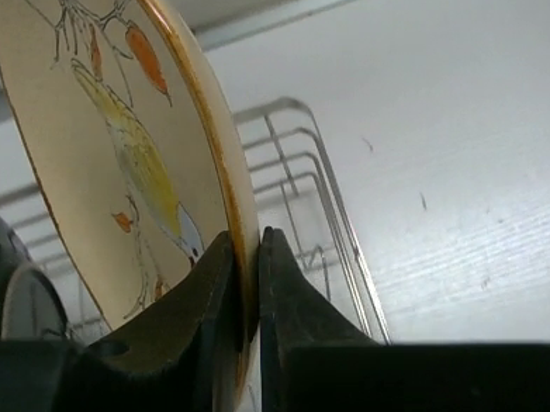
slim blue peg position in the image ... No slim blue peg visible.
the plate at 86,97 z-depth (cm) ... 20.2
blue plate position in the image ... Not in view.
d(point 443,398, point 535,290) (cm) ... 40.5
